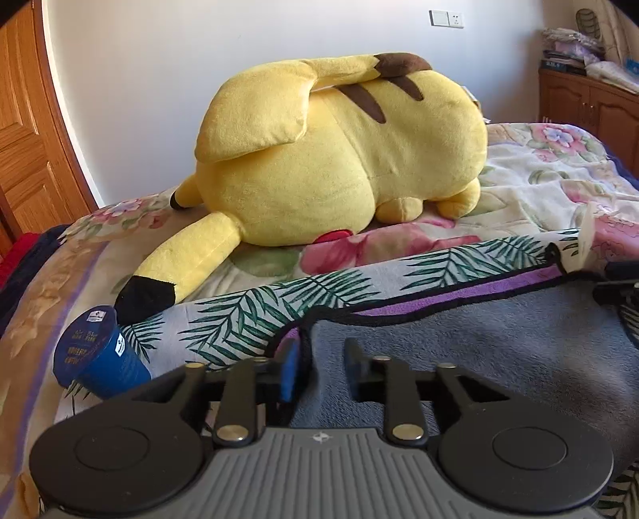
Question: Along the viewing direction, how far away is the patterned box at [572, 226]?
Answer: No patterned box in view, so I can't say.

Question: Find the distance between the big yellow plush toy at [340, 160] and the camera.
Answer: 299 millimetres

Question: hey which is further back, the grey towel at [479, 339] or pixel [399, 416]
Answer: the grey towel at [479, 339]

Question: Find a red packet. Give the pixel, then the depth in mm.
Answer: The camera can't see the red packet from here.

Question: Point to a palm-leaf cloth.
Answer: [260, 311]

